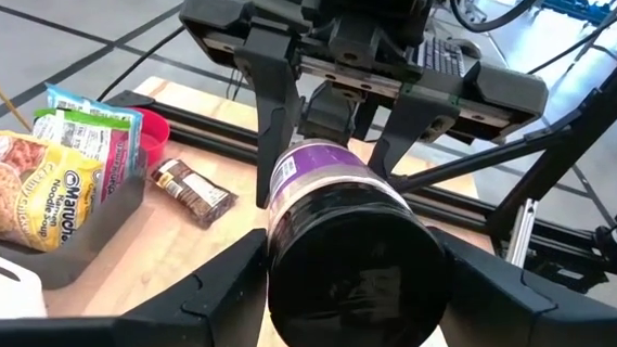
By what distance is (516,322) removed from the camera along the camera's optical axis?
0.062 meters

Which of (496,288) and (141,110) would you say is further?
(141,110)

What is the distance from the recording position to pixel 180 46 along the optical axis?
2690 mm

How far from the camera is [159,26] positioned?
2.832 m

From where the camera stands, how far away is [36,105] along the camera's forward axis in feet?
5.993

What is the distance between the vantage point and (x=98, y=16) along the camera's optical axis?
2694 mm

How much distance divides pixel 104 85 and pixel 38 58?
1.523 ft

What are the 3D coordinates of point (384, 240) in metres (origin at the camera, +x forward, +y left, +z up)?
(0.078, -0.017, -0.015)

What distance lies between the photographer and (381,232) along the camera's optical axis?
77 millimetres

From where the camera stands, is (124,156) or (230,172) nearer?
(124,156)

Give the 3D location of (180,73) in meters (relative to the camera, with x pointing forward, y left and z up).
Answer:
(2.400, 0.873, 0.684)

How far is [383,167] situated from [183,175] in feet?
1.413

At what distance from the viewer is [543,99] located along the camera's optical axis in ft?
0.523

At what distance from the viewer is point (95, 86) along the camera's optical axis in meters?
2.066

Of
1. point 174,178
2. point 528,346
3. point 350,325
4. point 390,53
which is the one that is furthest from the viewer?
point 174,178

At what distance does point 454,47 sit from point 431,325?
4.042 ft

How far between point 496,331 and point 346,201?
0.040m

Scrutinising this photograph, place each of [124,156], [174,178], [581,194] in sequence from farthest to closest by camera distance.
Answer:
[581,194]
[174,178]
[124,156]

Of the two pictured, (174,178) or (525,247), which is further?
(525,247)

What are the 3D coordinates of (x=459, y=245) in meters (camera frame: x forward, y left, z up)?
(0.088, -0.038, -0.018)

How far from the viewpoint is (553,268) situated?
2.172 ft

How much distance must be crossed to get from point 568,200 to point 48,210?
116.32 inches

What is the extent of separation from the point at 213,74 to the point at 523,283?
2.630 metres
